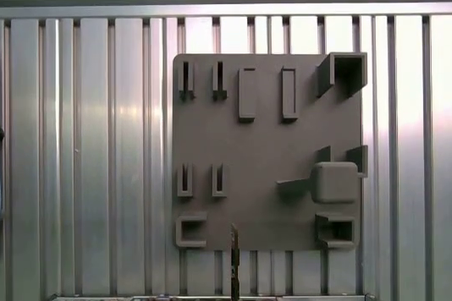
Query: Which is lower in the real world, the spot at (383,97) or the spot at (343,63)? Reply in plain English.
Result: The one that's lower is the spot at (383,97).
